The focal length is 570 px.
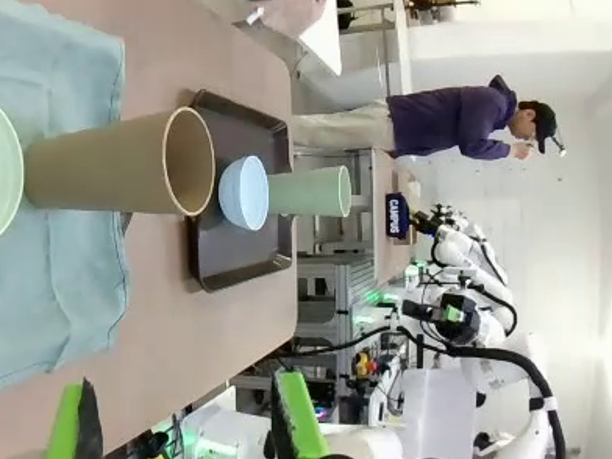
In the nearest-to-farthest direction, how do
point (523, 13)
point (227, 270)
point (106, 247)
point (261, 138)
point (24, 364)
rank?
1. point (24, 364)
2. point (106, 247)
3. point (227, 270)
4. point (261, 138)
5. point (523, 13)

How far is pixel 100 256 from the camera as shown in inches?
22.01

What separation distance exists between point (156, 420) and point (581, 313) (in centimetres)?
510.2

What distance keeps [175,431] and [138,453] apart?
5.09 inches

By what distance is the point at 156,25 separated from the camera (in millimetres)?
699

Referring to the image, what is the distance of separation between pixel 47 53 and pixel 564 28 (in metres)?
4.649

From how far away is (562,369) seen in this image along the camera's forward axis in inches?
195.81

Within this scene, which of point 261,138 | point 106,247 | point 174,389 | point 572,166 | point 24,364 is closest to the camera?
point 24,364

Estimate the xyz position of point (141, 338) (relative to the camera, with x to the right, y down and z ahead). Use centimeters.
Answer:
(-19.7, 13.2, 65.7)

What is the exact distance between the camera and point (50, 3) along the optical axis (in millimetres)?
501

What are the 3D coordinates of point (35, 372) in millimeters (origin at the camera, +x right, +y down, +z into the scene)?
(-248, 134, 471)

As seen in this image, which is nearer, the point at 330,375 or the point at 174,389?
the point at 174,389

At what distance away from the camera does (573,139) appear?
481.9 centimetres

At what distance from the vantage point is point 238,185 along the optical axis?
0.801m

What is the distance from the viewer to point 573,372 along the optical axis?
492.7 centimetres

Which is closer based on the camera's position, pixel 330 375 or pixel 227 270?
pixel 227 270

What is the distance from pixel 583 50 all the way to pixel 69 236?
15.290ft

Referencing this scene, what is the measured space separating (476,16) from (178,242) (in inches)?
171.35

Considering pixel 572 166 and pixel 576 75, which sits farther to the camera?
pixel 572 166

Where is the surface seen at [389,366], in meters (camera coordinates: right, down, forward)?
(0.438, 0.695, 2.833)

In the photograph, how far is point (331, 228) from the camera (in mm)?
4285

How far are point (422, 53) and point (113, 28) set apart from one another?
4.309 metres

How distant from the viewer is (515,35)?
14.124 ft
